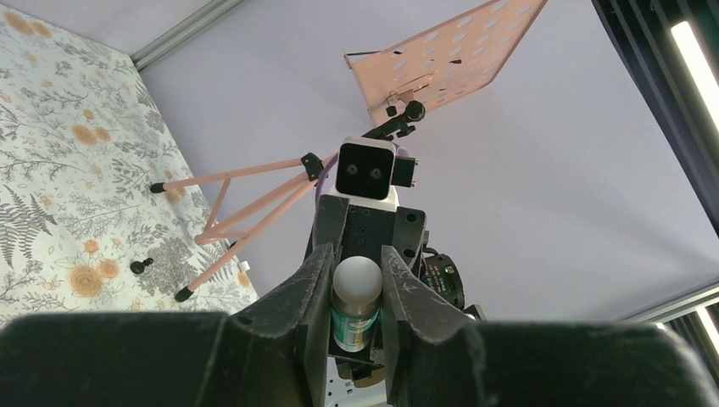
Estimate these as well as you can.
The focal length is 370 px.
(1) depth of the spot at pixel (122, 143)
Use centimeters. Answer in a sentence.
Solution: I'd say 67.4 cm.
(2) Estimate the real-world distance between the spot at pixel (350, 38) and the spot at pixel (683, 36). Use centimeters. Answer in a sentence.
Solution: The distance is about 200.0 cm.
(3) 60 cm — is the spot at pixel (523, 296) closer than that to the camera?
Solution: No
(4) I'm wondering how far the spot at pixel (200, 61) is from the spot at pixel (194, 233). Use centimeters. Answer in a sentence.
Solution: It comes to 42.0 cm.
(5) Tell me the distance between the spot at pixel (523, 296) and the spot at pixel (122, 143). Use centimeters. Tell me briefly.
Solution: Around 87.9 cm.
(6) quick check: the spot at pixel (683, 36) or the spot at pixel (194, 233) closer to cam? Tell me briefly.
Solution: The spot at pixel (194, 233).
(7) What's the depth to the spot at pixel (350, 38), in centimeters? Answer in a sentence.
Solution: The depth is 81.7 cm.
